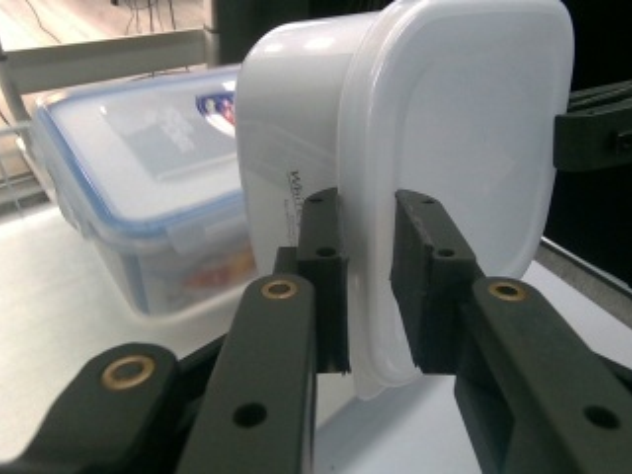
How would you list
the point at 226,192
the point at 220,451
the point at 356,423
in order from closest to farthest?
the point at 220,451
the point at 226,192
the point at 356,423

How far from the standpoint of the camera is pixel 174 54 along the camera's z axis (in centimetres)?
176.4

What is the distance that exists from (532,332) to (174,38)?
1942 millimetres

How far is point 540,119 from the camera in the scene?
177 mm

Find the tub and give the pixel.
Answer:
[455,127]

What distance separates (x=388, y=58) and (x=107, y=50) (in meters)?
1.779

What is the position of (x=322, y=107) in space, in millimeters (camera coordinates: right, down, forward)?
(2, -39, 131)

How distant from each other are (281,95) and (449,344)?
9.8 centimetres

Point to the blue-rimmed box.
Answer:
(137, 168)

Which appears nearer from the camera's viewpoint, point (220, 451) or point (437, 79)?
point (220, 451)

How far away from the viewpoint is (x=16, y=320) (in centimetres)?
42.1

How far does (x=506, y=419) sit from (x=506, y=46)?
0.448ft

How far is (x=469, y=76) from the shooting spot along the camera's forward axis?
5.84 inches

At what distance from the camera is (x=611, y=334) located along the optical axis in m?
0.492

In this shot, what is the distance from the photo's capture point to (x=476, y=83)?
0.153 m

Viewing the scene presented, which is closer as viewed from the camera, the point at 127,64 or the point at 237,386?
the point at 237,386

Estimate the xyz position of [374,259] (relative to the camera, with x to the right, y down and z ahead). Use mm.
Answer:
(17, 7, 125)

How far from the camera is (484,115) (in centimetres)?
16.3

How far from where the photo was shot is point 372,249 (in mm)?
123
